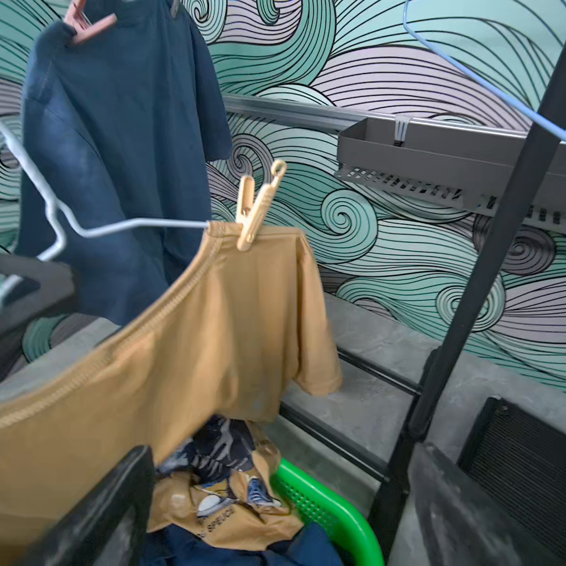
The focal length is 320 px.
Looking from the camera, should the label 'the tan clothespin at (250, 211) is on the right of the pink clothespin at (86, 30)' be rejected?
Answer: no
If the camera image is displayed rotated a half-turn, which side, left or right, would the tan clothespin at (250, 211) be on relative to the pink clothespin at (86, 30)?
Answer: left
